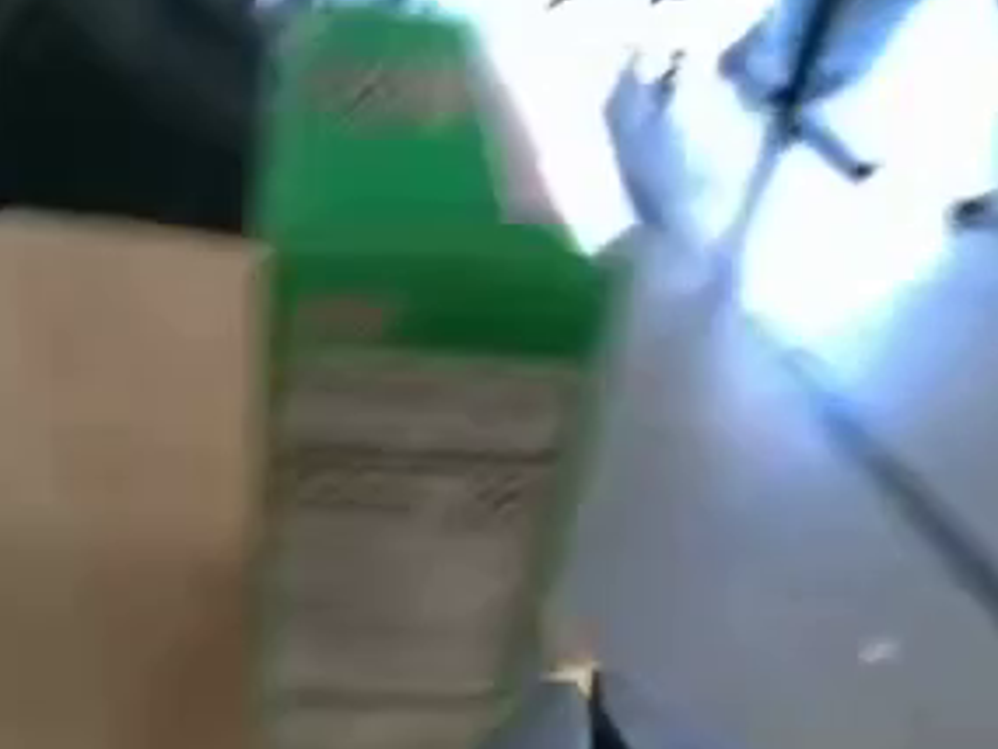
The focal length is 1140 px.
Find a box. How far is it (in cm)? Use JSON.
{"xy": [439, 302], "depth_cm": 13.1}
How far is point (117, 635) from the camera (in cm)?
23.1
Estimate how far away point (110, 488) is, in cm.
26.0
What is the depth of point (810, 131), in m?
2.992
